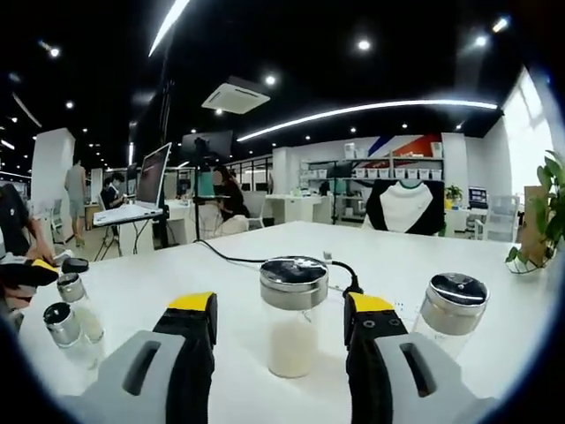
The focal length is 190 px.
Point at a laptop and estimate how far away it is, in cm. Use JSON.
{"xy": [120, 216], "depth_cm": 44.5}
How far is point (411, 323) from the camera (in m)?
0.18
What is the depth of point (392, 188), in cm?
89.2
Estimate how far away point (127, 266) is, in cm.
35.6
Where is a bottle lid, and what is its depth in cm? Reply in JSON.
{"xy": [293, 280], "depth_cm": 12.5}
